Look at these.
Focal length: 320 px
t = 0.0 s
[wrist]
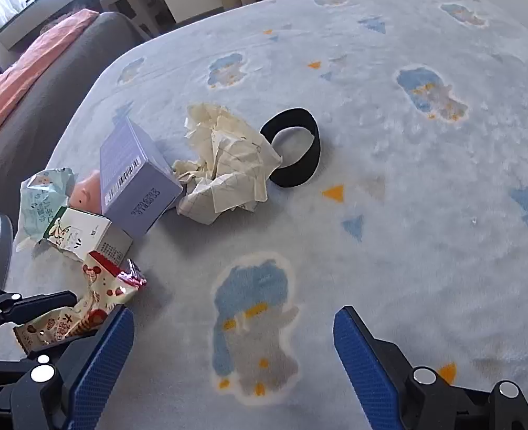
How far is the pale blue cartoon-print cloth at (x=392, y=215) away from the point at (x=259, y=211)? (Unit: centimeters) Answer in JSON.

{"estimate_cm": 8.9}

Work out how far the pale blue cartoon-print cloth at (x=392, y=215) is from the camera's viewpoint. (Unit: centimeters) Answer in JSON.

{"estimate_cm": 19.0}

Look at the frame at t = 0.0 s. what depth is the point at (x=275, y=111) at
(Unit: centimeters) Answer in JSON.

{"estimate_cm": 28.2}

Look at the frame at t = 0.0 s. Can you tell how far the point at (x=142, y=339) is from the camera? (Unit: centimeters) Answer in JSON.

{"estimate_cm": 18.7}

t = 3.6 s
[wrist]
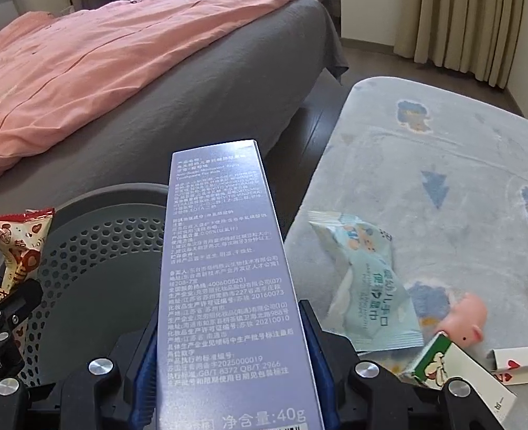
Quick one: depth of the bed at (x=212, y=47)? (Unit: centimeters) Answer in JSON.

{"estimate_cm": 54.8}

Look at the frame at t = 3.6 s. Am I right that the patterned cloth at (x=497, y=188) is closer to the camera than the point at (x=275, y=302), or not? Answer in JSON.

{"estimate": false}

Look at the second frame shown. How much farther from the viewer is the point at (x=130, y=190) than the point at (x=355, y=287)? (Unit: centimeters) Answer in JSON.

{"estimate_cm": 10.2}

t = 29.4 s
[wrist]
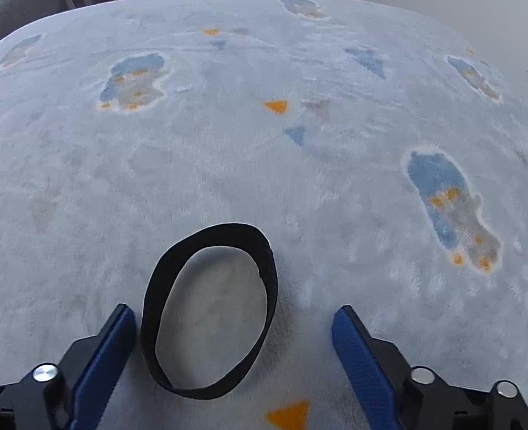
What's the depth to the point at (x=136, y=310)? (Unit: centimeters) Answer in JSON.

{"estimate_cm": 11.6}

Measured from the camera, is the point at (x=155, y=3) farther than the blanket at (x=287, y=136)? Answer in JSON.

{"estimate": true}

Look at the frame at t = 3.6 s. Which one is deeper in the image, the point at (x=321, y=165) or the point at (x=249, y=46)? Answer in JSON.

{"estimate": "point at (x=249, y=46)"}

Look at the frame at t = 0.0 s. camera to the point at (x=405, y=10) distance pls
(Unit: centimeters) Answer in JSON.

{"estimate_cm": 35.1}

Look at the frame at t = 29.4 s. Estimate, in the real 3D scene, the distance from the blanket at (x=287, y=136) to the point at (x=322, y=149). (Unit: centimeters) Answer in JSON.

{"estimate_cm": 2.2}

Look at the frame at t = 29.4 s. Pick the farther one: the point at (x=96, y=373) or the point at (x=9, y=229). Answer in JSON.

{"estimate": "point at (x=9, y=229)"}

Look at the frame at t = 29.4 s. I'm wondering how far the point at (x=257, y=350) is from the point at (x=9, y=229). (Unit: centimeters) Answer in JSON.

{"estimate_cm": 13.9}

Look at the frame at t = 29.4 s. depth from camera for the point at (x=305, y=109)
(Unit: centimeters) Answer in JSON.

{"estimate_cm": 19.9}

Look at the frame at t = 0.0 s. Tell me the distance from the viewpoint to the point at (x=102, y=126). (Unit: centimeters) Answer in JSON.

{"estimate_cm": 37.1}

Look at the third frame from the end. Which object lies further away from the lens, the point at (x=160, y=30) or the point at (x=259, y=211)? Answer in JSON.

{"estimate": "point at (x=160, y=30)"}

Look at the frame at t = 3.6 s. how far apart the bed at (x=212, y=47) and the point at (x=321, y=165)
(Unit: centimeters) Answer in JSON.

{"estimate_cm": 37.4}

